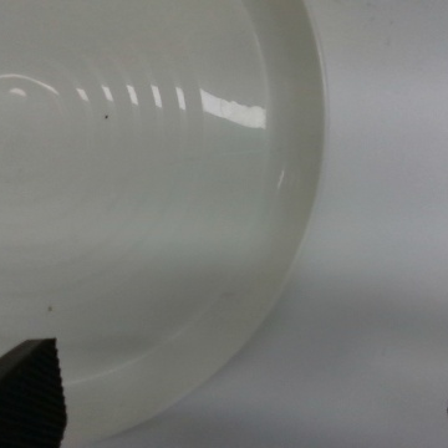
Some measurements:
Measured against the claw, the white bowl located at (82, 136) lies left.
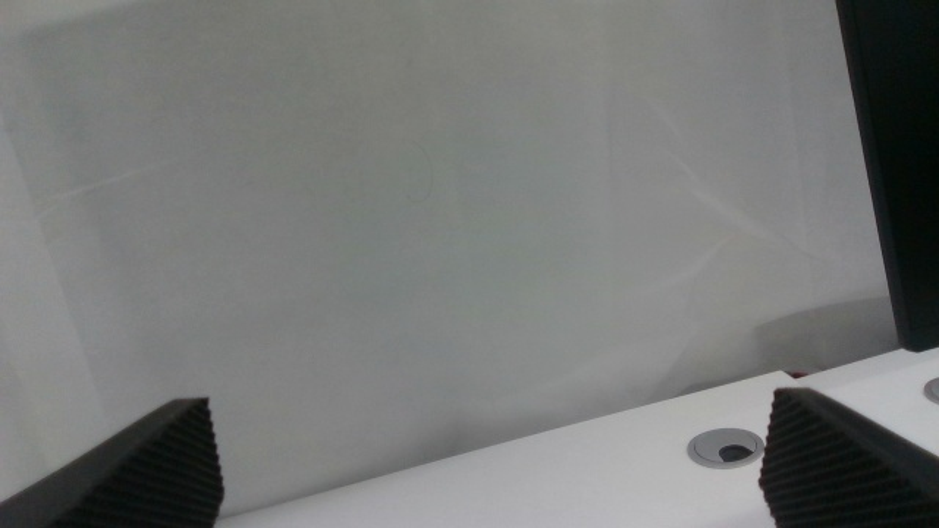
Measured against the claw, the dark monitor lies right.
